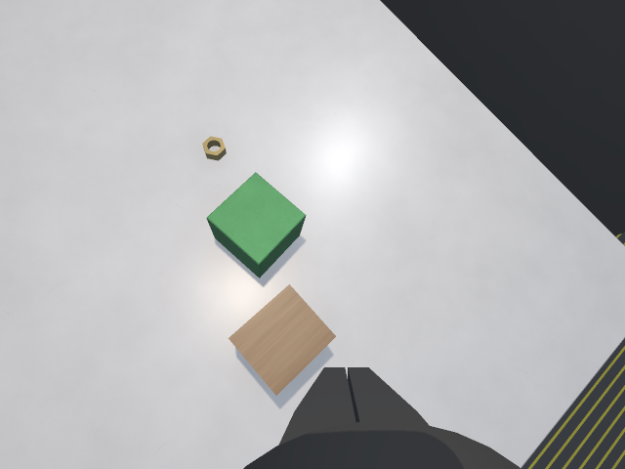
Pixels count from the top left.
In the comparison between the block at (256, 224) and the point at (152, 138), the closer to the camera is the block at (256, 224).
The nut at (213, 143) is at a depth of 35cm.
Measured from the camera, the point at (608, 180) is 56cm away.
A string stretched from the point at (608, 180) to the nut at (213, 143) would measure 60cm.
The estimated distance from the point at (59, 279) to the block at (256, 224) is 17cm.
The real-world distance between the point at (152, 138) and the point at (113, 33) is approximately 13cm.
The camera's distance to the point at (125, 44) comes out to 38cm.
